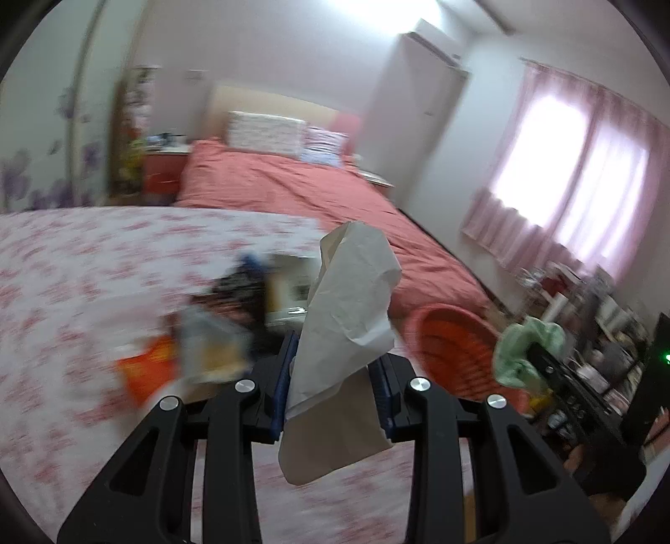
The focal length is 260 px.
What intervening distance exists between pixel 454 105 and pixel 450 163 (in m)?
0.860

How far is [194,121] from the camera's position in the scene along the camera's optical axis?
178.4cm

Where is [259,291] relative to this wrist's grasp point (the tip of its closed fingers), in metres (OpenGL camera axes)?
(-0.085, 0.015, -0.160)

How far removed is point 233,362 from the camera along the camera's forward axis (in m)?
0.186

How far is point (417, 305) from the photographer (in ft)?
3.144

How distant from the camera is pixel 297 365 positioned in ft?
0.269

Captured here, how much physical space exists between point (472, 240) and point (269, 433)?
2981mm

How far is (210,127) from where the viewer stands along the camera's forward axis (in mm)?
1816

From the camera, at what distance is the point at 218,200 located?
1.097 meters

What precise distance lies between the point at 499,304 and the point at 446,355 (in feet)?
7.233

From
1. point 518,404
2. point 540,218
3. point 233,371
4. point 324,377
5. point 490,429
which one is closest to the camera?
point 490,429

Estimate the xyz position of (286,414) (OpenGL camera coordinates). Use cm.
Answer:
(-1.5, -4.6, -7.4)

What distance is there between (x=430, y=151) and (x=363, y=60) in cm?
152.9

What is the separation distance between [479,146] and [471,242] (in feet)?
3.770

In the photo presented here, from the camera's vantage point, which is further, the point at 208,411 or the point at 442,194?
the point at 442,194

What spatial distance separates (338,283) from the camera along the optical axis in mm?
94

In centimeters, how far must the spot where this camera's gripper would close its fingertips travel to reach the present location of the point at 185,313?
12.1

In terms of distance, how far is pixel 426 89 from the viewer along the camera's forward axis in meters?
2.402

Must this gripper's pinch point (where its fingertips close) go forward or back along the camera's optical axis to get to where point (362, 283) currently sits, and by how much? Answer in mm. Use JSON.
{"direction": "back", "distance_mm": 37}

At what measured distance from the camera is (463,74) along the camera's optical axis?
7.619 feet

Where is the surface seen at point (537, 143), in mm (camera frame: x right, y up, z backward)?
(2025, 1298, -1719)

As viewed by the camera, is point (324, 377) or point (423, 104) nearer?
point (324, 377)

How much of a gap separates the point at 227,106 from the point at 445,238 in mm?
2736

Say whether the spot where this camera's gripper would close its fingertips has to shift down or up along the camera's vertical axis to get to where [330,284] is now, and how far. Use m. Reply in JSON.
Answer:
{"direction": "up", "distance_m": 0.031}

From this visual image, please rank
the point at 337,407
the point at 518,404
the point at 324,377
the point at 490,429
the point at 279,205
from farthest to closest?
1. the point at 279,205
2. the point at 518,404
3. the point at 337,407
4. the point at 324,377
5. the point at 490,429

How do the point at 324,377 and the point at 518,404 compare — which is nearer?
the point at 324,377

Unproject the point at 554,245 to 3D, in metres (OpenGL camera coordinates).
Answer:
(1.984, 0.251, -1.683)
